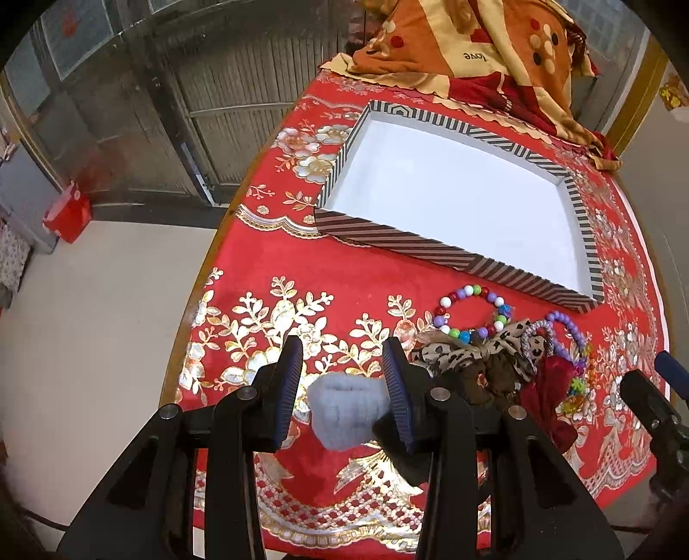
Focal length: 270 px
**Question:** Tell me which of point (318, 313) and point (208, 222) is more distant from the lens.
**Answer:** Point (208, 222)

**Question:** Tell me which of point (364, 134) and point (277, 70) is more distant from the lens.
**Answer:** Point (277, 70)

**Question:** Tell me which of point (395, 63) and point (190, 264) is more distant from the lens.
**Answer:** Point (190, 264)

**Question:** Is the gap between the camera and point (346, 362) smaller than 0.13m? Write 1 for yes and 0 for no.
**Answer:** 0

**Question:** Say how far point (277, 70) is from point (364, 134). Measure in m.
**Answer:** 0.618m

